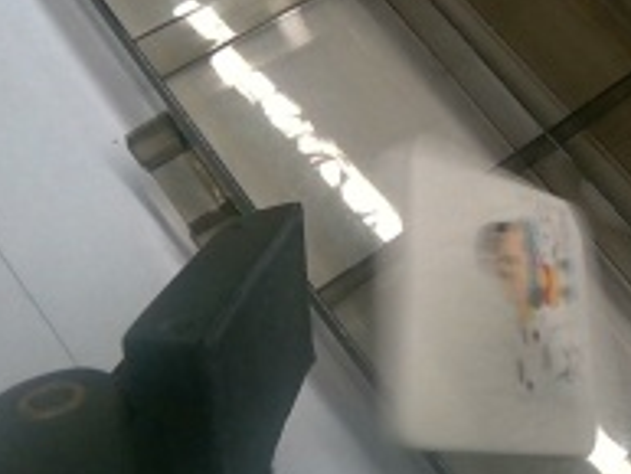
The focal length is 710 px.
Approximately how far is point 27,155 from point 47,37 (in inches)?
1.27

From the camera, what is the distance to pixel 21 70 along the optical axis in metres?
0.187

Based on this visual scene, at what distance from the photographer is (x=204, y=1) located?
0.191 metres

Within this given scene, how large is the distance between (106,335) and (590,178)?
11.8 centimetres

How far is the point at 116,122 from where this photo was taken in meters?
0.181

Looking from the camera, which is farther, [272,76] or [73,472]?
[272,76]

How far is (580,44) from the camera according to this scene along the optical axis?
183 mm

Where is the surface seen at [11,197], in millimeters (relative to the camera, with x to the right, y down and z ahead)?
(-66, -9, 176)

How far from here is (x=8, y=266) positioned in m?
0.170

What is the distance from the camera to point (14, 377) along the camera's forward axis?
0.162 m

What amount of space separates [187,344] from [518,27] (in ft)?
0.493

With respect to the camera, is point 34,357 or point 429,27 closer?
point 34,357

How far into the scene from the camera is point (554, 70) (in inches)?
7.11

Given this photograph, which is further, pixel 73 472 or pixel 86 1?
pixel 86 1

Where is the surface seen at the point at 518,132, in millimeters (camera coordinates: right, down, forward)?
(52, -27, 175)

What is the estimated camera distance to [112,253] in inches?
6.72

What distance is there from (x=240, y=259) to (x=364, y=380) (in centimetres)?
8.4
